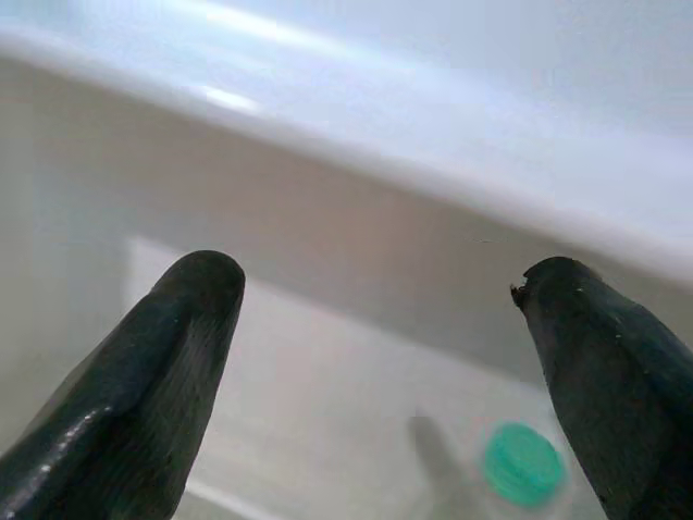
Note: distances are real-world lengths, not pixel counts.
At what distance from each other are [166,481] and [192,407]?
0.036 ft

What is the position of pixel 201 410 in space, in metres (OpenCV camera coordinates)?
(-0.024, 0.025, 0.073)

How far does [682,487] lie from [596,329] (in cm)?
2.4

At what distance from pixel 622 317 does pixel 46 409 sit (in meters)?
0.085

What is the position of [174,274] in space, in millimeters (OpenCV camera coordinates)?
(-32, 3, 82)

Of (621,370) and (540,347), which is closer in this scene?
(621,370)

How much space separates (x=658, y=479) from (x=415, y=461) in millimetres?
166

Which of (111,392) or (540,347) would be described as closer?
(111,392)

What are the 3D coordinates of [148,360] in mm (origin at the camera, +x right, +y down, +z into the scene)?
(-27, 14, 60)

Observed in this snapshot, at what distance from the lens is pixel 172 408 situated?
0.207 ft

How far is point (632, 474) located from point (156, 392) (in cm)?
6.9

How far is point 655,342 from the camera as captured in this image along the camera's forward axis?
6.5 cm

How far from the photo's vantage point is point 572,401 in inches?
3.06

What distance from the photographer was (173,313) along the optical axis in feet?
0.224

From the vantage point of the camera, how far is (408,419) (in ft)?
0.683

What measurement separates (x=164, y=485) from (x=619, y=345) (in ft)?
0.237

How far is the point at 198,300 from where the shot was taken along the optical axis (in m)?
0.075

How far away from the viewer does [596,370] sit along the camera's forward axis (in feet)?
0.235

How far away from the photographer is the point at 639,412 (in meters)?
0.063

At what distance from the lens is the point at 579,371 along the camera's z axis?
0.250 feet

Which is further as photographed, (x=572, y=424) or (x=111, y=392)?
(x=572, y=424)
